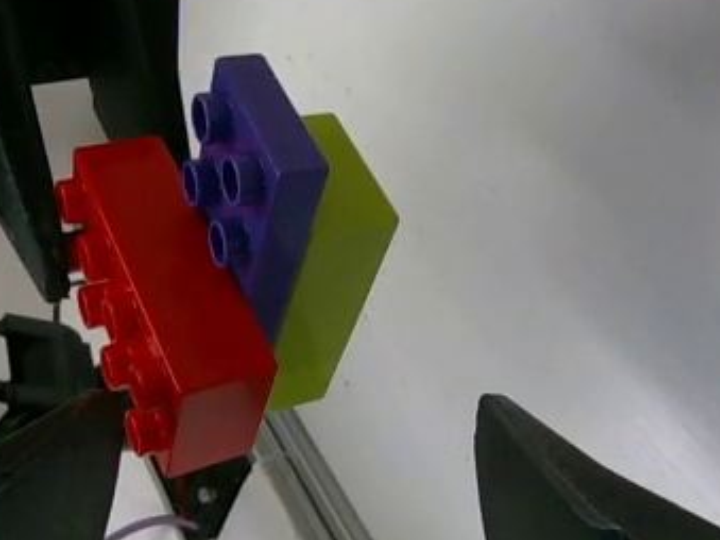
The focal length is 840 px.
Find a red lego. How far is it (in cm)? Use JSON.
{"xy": [187, 351], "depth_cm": 14.4}
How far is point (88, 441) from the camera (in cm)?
13.0
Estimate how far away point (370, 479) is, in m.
0.439
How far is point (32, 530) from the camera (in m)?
0.105
